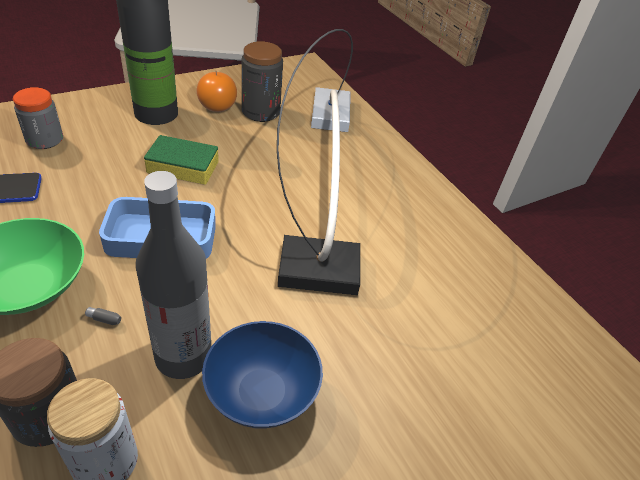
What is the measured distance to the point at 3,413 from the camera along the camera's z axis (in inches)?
22.68

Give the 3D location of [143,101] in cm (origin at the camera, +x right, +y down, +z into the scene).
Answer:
(-34.4, -27.0, 106.6)

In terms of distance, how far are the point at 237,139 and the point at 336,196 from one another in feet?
1.171

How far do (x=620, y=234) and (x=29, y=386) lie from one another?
2.013 metres

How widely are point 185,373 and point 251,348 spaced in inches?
3.56

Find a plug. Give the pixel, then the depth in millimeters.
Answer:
(103, 316), 750 millimeters

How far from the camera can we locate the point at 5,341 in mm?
725

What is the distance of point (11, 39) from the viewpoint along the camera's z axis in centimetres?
254.7

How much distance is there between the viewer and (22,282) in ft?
2.594

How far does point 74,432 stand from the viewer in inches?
20.48

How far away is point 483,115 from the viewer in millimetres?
2500

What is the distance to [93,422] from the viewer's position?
1.735ft

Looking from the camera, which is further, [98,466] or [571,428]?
[571,428]

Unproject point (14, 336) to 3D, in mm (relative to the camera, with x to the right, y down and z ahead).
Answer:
(-409, 129, 732)

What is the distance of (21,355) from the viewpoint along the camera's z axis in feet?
1.952

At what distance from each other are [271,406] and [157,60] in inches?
26.53

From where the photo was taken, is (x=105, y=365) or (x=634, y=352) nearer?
(x=105, y=365)

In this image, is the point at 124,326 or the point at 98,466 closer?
the point at 98,466
